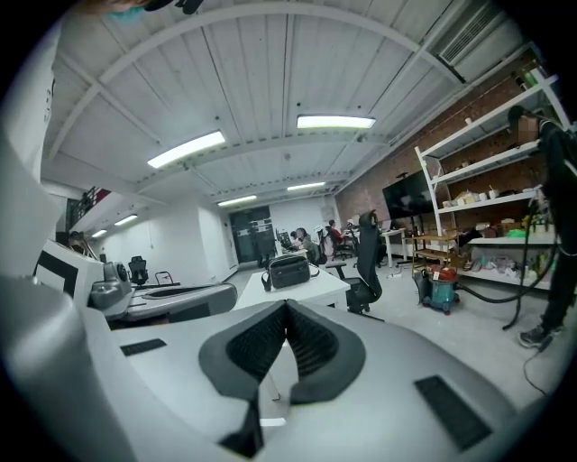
depth from camera for the table seen at 302,291
Measure in m. Answer in JSON.
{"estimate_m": 0.71}
Estimate the distance that separates the spot at pixel 174,308 and the bag seen at 288,270. Measure in m. Answer in JSON.
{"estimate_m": 0.74}
Do you think the spot at pixel 340,248 or the bag seen at 288,270 is closer to the camera? Answer in JSON.
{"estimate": "bag seen at 288,270"}
Estimate how far from the lens the spot at pixel 199,186 is. Measure in m. Answer in JSON.
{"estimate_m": 3.17}
how far between the spot at pixel 261,215 and the spot at pixel 334,151
Measure in m. Answer in JSON.
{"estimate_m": 3.22}
Say the depth of the spot at pixel 174,308. Measure in m. Answer in JSON.
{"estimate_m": 0.09}
Which one is more in the foreground, the spot at pixel 187,201 or the spot at pixel 248,255? Answer in JSON.
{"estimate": "spot at pixel 187,201"}
How far is the spot at pixel 261,215 from me, looking through this camera in m? Answer in JSON.
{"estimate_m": 5.00}
